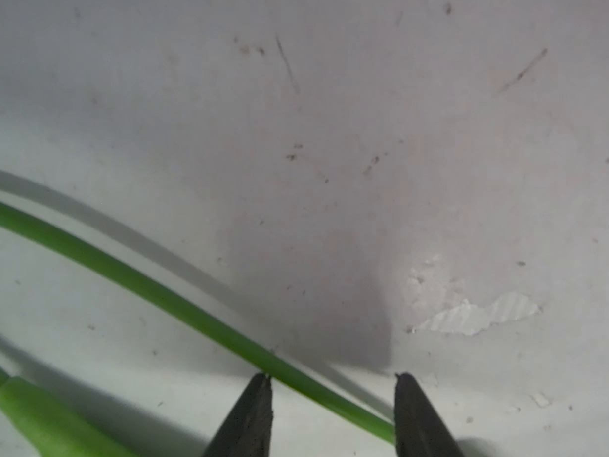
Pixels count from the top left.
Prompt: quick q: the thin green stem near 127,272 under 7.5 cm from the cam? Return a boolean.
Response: False

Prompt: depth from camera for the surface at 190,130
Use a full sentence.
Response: The depth of the surface at 190,130 is 7.9 cm.

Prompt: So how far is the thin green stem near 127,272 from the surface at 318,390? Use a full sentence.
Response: distance from the thin green stem near 127,272 to the surface at 318,390 is roughly 6.4 cm

